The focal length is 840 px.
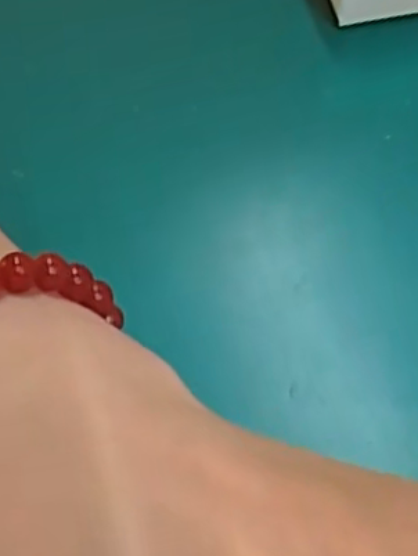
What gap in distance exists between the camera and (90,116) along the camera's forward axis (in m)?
0.863

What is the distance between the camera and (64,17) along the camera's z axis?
0.798 m

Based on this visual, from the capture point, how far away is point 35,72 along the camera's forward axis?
0.844 metres

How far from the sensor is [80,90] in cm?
83.5

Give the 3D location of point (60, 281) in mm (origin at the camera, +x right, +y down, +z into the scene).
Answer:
(-31, 1, 175)

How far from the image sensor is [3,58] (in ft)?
2.786

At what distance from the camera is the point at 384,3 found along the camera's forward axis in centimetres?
32.5

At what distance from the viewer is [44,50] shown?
822 millimetres

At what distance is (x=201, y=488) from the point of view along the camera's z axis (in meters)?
0.135

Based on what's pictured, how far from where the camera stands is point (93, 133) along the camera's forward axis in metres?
0.869

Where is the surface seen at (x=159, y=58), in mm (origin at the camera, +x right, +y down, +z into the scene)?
(-45, -204, 797)

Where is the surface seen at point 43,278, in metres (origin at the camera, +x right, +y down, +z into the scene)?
(-0.034, 0.000, 0.173)
